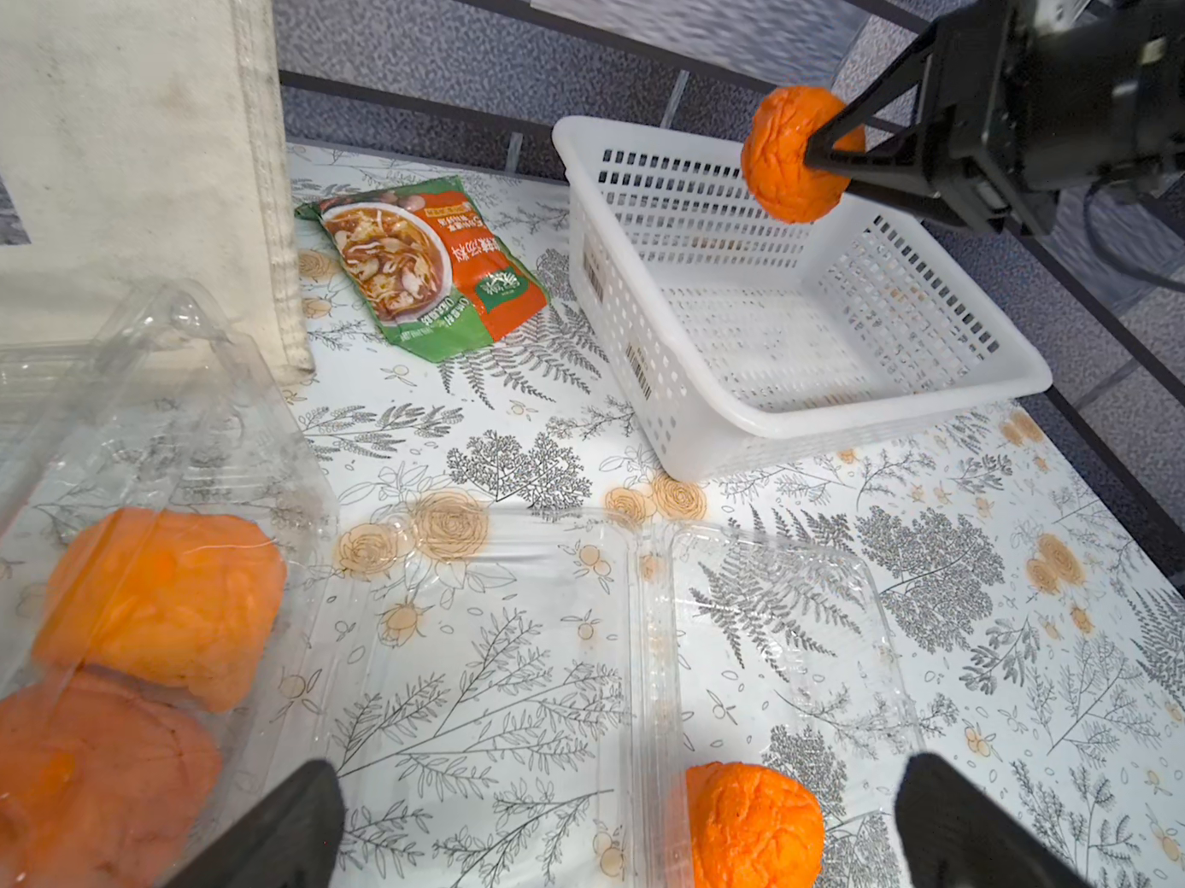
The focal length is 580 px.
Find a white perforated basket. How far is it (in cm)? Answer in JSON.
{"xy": [789, 341], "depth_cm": 52.0}
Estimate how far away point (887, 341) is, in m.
0.529
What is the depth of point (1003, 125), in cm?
22.5
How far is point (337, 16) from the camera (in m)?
0.417
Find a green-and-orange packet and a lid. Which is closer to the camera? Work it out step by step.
Green-and-orange packet: pixel (448, 292), depth ≈ 38.8 cm
Lid: pixel (784, 694), depth ≈ 31.8 cm
Compare the depths: 31.8 < 38.8
Closer to the camera: lid
